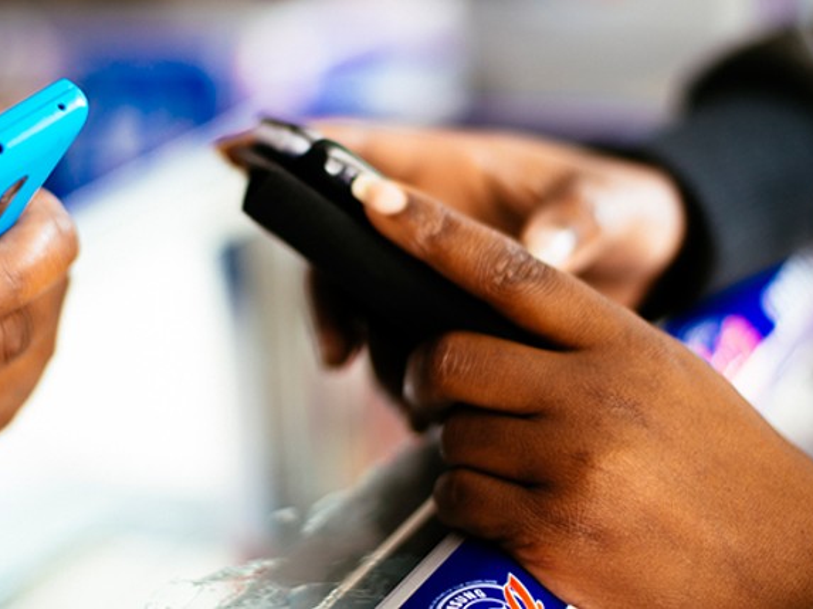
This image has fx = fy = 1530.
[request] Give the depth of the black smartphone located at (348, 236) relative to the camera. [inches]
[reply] 16.9
